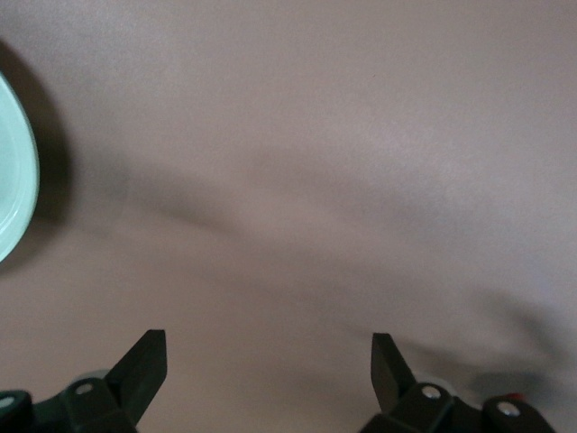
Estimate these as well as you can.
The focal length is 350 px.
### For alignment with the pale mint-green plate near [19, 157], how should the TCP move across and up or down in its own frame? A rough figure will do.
7 inches left and 4 inches up

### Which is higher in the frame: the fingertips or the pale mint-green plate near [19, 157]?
the pale mint-green plate near [19, 157]

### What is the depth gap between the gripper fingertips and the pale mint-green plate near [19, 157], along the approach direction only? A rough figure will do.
about 3 inches

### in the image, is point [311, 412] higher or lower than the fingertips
lower

